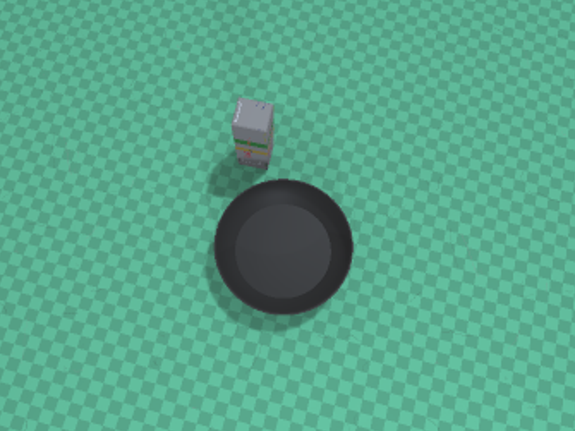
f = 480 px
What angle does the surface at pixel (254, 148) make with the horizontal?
approximately 90 deg
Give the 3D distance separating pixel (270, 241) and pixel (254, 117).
approximately 4 inches
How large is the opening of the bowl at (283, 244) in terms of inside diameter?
approximately 4 inches
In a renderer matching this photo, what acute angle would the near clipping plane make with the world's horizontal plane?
approximately 16 deg
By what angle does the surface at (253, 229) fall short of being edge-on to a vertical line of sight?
approximately 89 deg
